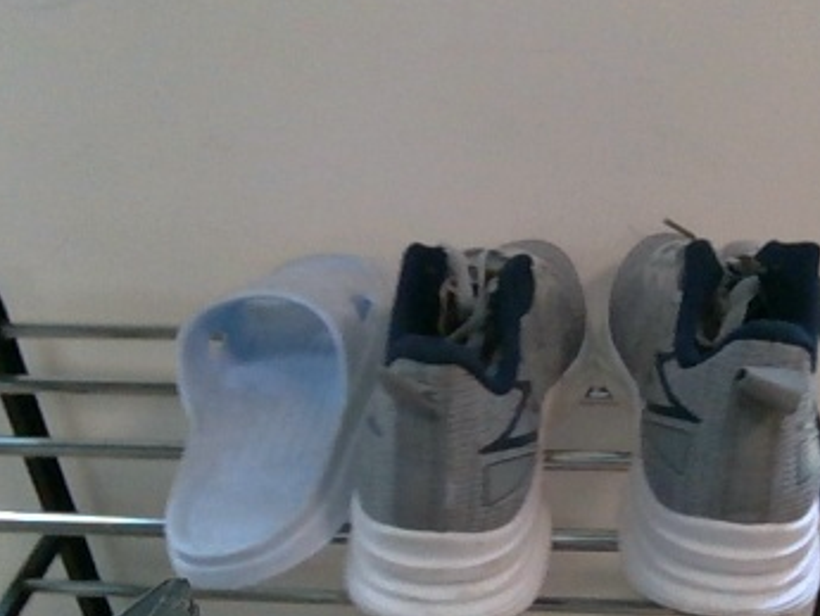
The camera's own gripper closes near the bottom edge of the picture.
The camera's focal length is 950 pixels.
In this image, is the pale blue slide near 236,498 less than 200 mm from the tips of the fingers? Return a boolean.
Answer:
False
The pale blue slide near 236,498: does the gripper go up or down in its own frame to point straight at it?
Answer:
Down
